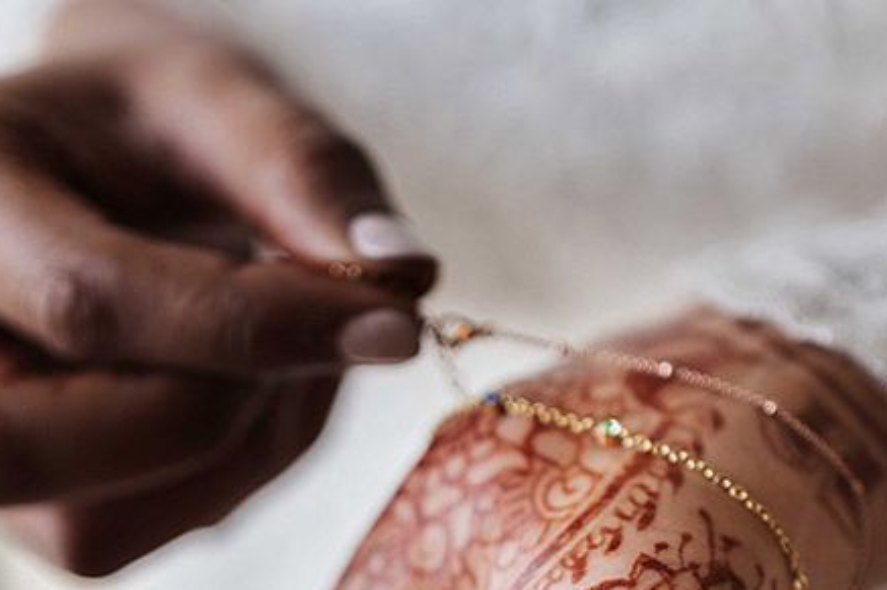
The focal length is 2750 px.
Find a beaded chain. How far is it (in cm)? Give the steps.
Position in the image: (658, 449)
Opposite edges: (431, 319), (865, 542)
Size in the image = √((865 − 431)² + (542 − 319)²) = 488 px
Real size ≈ 6.6 cm
Distance from the camera = focal length × real size ÷ size in the image = 2750 × 6.6 ÷ 488 = 37.2 cm
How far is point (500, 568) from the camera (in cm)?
36.4
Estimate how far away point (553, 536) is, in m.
0.356
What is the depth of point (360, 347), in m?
0.391
